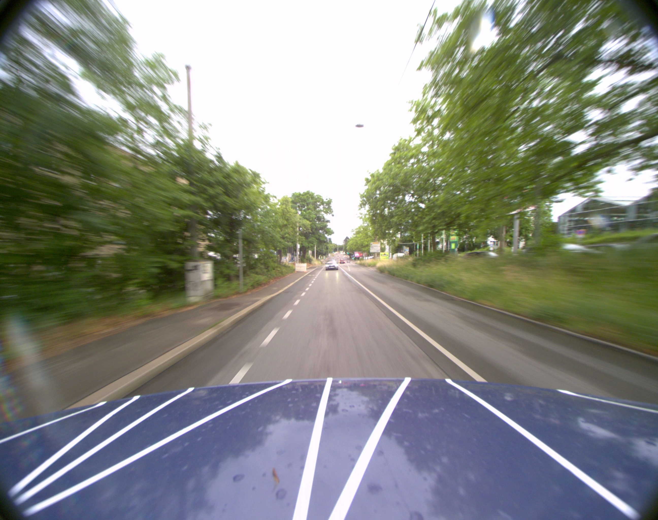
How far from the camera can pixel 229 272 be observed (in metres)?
11.7

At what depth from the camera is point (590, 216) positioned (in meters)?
27.0

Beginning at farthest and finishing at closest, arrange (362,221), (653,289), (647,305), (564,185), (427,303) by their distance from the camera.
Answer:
(362,221)
(564,185)
(427,303)
(653,289)
(647,305)

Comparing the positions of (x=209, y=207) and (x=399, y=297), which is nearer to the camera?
(x=209, y=207)

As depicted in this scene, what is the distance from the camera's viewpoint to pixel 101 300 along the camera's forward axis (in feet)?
21.4

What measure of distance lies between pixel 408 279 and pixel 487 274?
218 inches

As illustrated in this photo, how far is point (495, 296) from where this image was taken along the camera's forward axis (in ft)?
26.8

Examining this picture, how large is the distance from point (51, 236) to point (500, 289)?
42.1ft

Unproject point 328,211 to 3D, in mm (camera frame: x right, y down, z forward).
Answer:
(-289, -10260, 46320)

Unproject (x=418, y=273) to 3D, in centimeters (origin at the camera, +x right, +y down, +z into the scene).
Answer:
(607, 73, 1584)

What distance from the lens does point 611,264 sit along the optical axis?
21.5ft

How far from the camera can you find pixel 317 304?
28.9 feet

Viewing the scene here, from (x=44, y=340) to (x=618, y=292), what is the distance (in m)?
12.9

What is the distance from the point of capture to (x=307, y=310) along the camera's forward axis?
798 cm

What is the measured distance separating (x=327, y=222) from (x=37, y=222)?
46.3 m

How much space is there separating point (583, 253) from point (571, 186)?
27.5 ft

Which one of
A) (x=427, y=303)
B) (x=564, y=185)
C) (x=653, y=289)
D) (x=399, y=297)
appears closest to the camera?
(x=653, y=289)

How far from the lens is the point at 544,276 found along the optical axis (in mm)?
8541

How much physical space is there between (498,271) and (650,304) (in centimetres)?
595

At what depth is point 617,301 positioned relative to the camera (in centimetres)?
535

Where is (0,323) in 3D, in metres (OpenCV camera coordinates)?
(-5.41, 0.99, 3.80)

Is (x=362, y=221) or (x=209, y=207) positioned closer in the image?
(x=209, y=207)

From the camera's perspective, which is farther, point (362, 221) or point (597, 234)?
point (362, 221)
